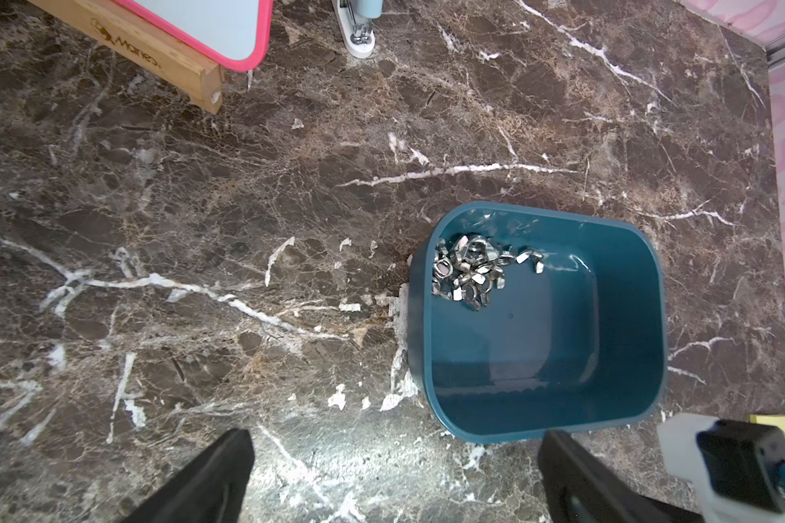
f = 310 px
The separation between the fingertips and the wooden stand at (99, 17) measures 10.1 in.
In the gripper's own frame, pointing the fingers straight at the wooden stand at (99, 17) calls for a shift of 6.4 in to the left and 5.1 in up.
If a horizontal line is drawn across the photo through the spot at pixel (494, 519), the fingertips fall above it.
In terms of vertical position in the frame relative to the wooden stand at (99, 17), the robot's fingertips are further down.
